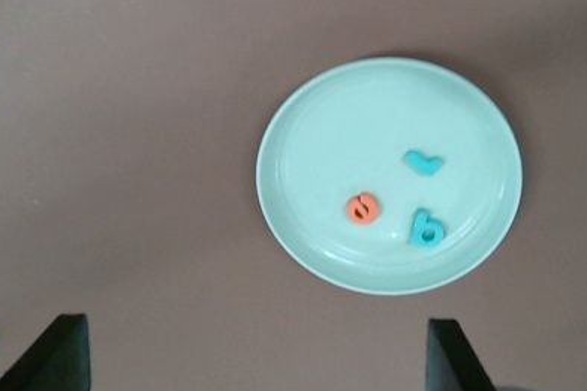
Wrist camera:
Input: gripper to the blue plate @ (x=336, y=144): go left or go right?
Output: Right
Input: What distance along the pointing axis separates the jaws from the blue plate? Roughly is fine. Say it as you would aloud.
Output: Twenty-nine centimetres
